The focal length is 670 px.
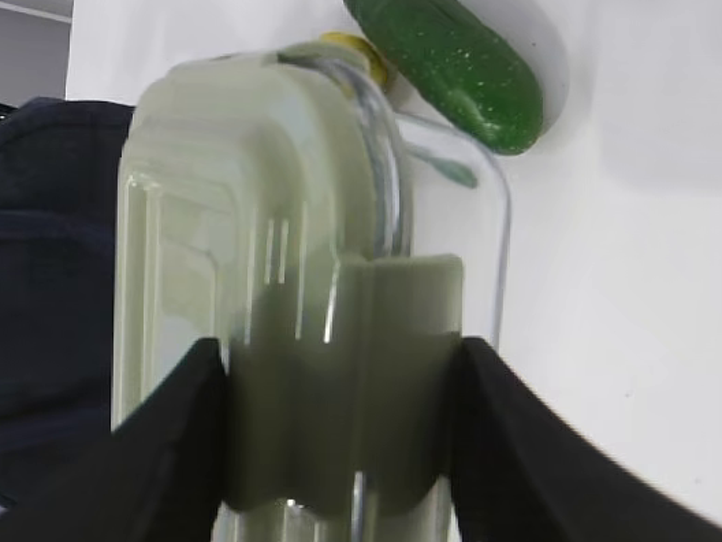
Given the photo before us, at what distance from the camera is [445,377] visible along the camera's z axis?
110mm

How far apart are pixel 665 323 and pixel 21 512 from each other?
258mm

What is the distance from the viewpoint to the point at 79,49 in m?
0.846

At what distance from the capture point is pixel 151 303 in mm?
155

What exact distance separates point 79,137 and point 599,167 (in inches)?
11.53

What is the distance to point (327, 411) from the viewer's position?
0.103m

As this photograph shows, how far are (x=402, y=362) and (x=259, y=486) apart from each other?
0.031 meters

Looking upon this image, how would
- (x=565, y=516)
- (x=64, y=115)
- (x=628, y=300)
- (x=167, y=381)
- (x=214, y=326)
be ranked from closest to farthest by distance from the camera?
1. (x=565, y=516)
2. (x=167, y=381)
3. (x=214, y=326)
4. (x=628, y=300)
5. (x=64, y=115)

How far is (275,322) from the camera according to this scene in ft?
0.350

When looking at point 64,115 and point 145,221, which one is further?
point 64,115

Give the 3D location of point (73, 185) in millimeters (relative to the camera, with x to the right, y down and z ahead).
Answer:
(-172, -51, 398)

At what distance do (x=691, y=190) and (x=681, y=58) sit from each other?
5.3 cm

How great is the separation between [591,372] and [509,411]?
22.2 cm

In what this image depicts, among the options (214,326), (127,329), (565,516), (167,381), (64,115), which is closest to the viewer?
(565,516)

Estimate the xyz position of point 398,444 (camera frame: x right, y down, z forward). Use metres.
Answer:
(0.006, 0.027, 0.107)

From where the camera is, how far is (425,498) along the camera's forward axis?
112 mm

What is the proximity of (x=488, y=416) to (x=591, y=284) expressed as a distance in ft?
0.728

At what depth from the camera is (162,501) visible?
0.074 m

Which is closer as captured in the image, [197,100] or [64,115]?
[197,100]

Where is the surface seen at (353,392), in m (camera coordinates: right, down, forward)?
(-0.001, 0.018, 0.102)

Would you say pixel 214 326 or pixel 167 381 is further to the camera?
pixel 214 326

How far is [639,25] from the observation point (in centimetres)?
28.0

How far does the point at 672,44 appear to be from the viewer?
271 mm
